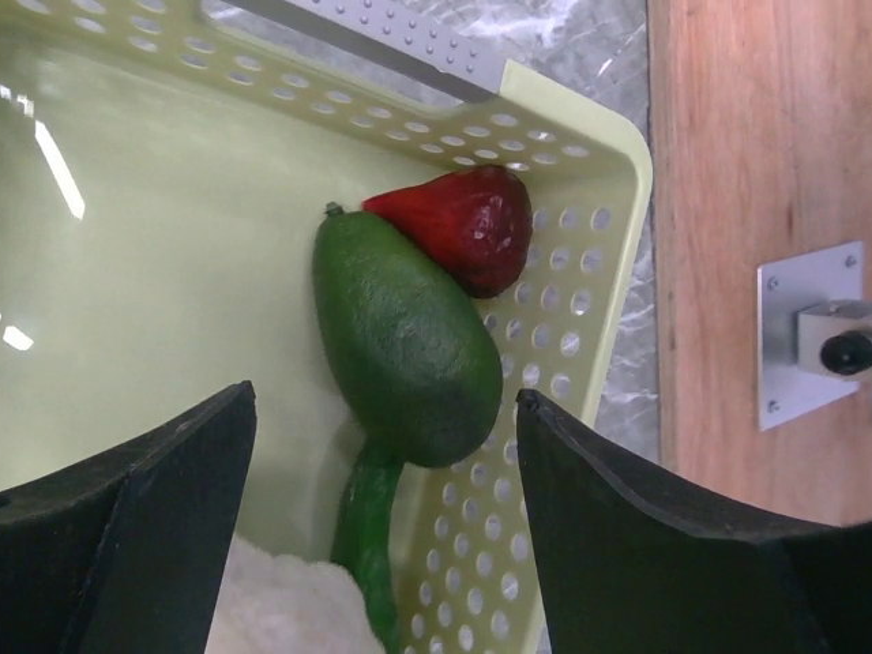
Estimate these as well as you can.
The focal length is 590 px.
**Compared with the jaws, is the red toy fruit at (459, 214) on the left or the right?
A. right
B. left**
A.

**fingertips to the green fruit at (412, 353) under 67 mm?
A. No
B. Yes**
B.

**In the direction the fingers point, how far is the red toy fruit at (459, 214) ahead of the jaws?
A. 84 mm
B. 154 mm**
A.

